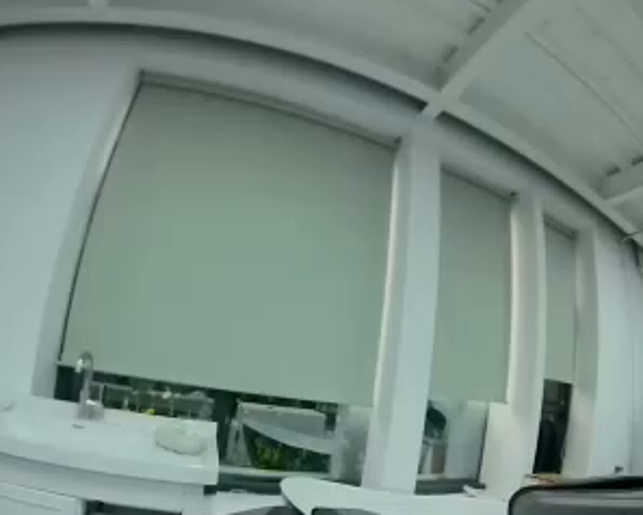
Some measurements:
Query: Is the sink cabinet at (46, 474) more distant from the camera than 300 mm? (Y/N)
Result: Y.
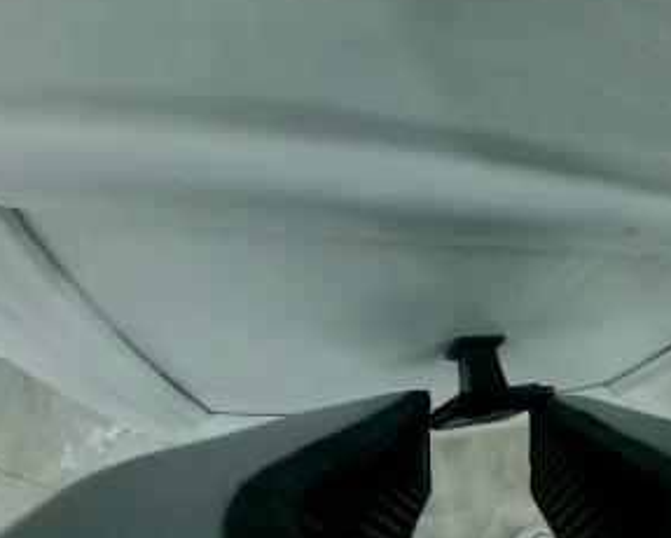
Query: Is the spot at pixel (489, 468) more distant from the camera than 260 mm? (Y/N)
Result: Y.
